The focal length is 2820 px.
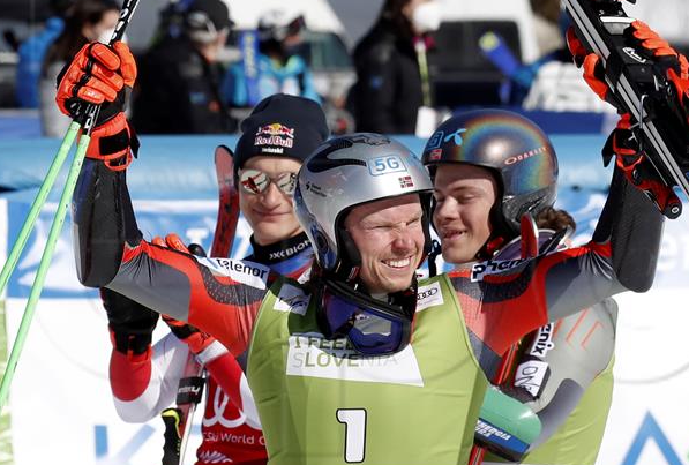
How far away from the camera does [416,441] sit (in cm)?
652

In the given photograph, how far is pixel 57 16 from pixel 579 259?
14524mm

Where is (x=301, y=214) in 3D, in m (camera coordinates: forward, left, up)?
(6.88, 0.10, 0.05)

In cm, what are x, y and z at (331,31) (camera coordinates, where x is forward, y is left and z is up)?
(3159, 14, 225)

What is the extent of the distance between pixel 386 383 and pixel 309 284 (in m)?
0.51

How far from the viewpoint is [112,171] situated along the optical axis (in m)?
6.28

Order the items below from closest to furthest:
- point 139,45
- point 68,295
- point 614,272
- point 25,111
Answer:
point 614,272 → point 68,295 → point 25,111 → point 139,45

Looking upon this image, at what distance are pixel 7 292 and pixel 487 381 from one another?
17.1 feet

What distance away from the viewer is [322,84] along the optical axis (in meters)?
31.0

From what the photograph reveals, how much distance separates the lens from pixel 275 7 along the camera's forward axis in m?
31.3

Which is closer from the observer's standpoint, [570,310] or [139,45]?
[570,310]

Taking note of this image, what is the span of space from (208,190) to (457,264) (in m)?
3.70

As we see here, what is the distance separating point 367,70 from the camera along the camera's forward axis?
15.8 metres

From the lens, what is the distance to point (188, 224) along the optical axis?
11.9 m

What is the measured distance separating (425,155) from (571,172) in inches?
143

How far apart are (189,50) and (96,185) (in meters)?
10.2

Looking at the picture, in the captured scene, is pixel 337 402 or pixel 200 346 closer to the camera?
pixel 337 402

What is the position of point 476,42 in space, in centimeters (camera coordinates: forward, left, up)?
(3409, -159, 230)

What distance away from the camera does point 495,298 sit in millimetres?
6726

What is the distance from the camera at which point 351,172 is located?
6.63 meters

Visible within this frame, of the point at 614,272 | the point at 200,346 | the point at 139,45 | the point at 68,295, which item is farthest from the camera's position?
the point at 139,45

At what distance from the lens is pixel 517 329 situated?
265 inches

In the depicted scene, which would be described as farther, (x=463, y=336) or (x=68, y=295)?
(x=68, y=295)
